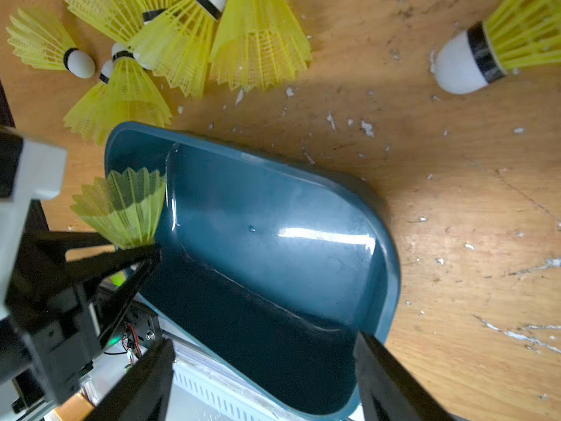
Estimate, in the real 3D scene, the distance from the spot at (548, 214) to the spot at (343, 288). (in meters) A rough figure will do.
~0.12m

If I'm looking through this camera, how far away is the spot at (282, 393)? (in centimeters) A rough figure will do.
Approximately 19cm.

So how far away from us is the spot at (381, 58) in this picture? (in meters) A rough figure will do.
0.16m or so.

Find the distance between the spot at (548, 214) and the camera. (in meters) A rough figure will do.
It's roughly 0.15m from the lens.

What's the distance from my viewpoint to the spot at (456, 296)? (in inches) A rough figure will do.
Roughly 7in from the viewpoint.

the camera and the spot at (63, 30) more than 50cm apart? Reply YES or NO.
NO

